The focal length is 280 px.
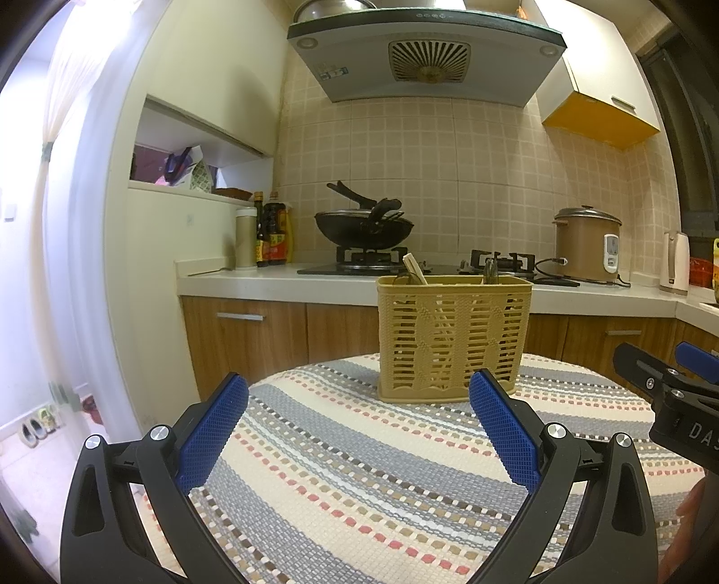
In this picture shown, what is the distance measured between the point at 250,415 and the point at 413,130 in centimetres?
116.8

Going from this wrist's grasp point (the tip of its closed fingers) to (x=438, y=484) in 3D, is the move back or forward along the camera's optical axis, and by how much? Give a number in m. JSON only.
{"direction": "forward", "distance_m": 0.057}

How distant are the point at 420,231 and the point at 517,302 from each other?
850mm

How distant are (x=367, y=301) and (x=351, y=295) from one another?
35 mm

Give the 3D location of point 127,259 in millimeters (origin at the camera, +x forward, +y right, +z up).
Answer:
(480, -547, 89)

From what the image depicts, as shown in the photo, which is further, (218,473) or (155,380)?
(155,380)

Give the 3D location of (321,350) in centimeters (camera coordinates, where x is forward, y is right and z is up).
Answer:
(62.2, -8.7, -12.2)

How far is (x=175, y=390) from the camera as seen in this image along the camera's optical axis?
642 mm

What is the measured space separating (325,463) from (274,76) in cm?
147.0

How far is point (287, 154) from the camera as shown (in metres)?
1.129

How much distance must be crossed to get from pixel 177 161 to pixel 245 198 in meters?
0.337

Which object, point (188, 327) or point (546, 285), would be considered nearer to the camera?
point (546, 285)

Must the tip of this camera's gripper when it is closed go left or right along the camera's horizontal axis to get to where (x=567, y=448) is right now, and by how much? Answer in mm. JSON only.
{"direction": "right", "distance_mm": 57}

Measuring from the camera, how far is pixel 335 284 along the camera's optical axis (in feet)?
1.857

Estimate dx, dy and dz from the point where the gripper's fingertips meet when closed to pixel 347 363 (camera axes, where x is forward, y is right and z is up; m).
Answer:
(0.304, -0.019, -0.071)

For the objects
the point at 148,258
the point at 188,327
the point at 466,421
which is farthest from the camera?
the point at 188,327

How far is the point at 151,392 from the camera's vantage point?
0.546 meters

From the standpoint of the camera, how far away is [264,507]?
163 millimetres

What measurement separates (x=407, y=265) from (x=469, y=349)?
122 millimetres

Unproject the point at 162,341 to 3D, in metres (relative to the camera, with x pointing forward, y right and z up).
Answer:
(0.605, -0.531, -0.120)

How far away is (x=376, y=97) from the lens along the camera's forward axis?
39.44 inches

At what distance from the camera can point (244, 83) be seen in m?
0.782

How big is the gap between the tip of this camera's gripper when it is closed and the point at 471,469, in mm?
171

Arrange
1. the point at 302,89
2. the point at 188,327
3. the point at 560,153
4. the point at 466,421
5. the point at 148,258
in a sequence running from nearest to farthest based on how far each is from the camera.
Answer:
the point at 466,421
the point at 148,258
the point at 188,327
the point at 560,153
the point at 302,89

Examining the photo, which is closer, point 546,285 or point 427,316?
point 427,316

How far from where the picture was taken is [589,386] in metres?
0.282

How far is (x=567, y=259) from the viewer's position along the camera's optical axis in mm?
742
